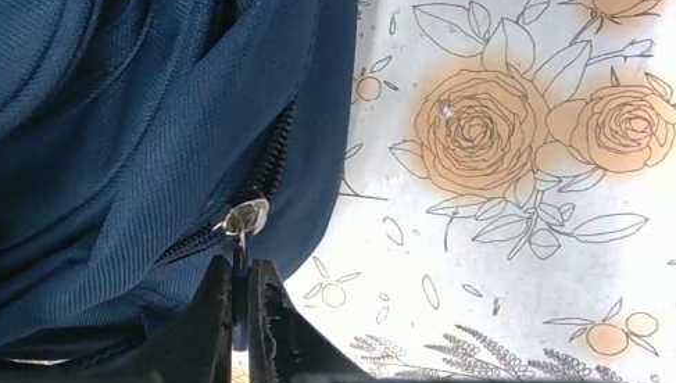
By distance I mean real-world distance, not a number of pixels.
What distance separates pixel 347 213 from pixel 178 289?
0.08 meters

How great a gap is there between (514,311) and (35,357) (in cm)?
15.7

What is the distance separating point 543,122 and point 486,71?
0.077 ft

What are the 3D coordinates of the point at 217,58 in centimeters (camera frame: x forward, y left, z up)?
(10.8, 2.2, 2.4)

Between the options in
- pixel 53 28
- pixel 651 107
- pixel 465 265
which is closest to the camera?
pixel 53 28

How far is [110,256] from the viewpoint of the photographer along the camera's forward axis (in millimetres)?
121

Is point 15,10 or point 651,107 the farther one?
point 651,107

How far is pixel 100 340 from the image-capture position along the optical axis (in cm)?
17.3

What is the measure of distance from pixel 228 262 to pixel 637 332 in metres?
0.14

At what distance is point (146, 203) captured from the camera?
11.5cm

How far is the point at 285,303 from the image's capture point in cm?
11.1

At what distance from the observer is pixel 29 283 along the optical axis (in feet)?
0.46

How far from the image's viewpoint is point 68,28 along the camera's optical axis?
105mm

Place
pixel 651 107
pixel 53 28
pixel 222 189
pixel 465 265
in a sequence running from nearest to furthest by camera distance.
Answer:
pixel 53 28 → pixel 222 189 → pixel 651 107 → pixel 465 265

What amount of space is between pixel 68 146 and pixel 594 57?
152mm

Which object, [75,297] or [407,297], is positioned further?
[407,297]

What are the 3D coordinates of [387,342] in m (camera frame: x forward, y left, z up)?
(0.223, -0.017, -0.055)

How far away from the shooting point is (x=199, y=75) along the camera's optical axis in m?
0.11

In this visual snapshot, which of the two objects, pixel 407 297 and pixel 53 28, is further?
pixel 407 297

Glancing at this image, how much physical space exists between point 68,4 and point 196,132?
3.3 cm

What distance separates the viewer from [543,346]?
0.21 meters

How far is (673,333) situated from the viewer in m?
0.20

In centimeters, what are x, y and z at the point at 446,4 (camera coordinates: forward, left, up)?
(19.8, -3.3, 5.9)
